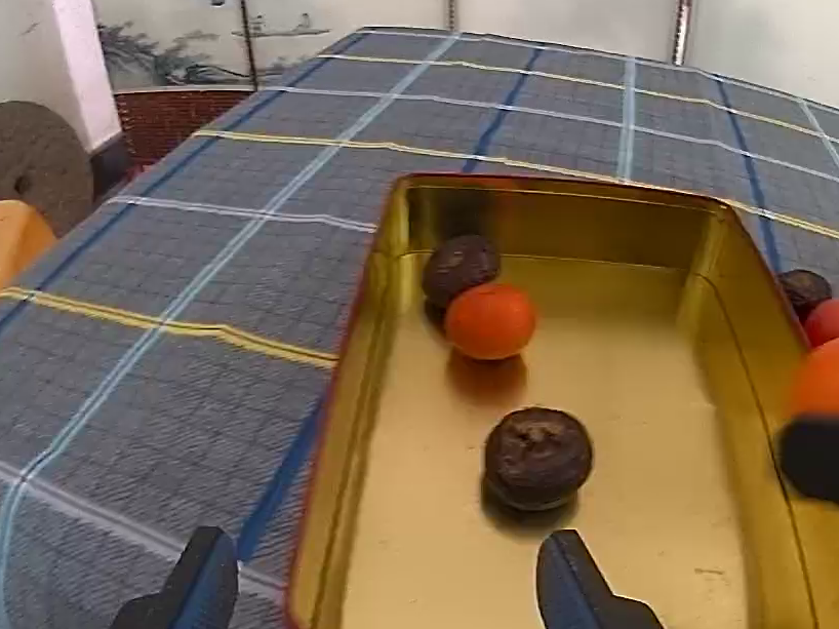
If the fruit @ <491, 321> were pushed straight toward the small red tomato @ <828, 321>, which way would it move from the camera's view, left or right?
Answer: Right
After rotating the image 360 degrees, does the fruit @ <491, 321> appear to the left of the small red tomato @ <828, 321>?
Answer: Yes
